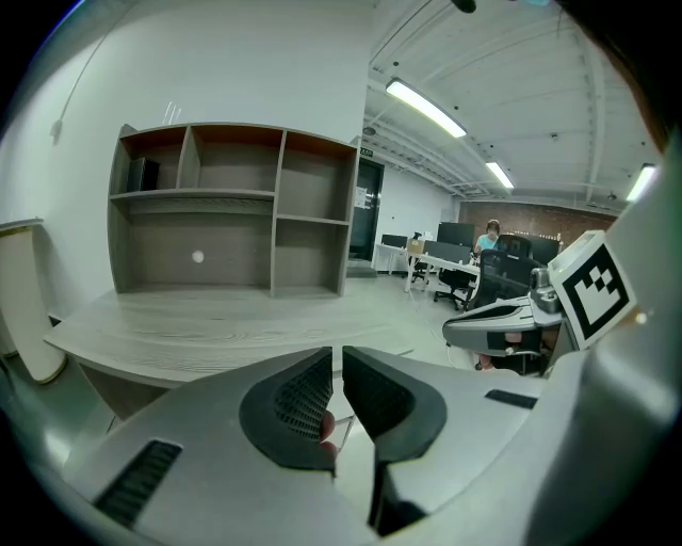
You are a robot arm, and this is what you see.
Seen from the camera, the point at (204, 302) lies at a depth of 40 cm.
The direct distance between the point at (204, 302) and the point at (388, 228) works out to 382 cm.
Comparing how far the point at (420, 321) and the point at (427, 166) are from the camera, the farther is the point at (427, 166).
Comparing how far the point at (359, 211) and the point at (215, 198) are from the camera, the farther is the point at (359, 211).
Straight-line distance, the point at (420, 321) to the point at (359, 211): 260 cm.
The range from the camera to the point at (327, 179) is 58 cm.
